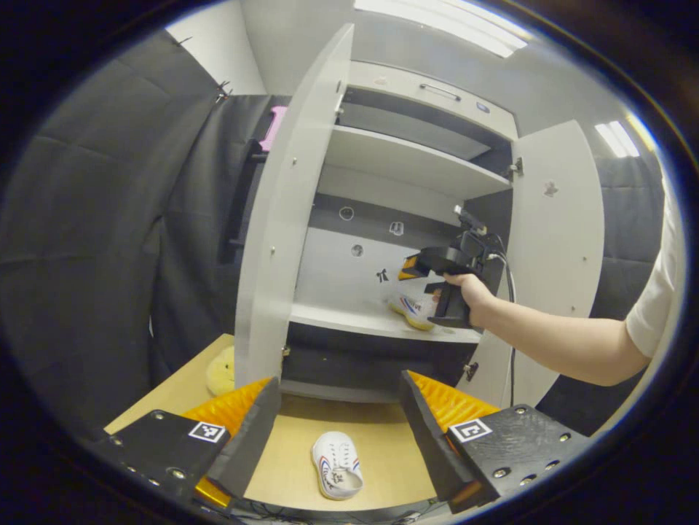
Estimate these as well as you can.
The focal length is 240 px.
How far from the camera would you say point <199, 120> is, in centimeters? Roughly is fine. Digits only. 62
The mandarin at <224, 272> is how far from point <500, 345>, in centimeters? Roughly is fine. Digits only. no mandarin visible
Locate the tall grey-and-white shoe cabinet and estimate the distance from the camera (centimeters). <397, 219>, 66 cm
